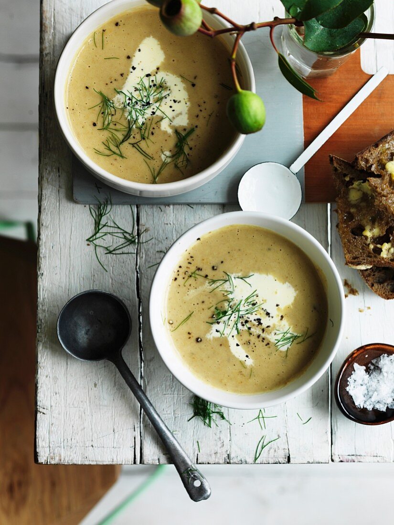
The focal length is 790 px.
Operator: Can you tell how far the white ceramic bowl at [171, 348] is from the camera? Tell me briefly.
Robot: Around 0.633 m.
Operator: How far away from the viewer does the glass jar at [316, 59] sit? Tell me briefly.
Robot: 0.655 m.
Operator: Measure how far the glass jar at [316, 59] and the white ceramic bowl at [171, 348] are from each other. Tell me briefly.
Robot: About 0.267 m.
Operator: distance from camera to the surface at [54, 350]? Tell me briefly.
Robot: Somewhere near 0.686 m.
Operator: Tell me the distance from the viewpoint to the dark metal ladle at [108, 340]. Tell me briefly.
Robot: Close to 0.674 m.
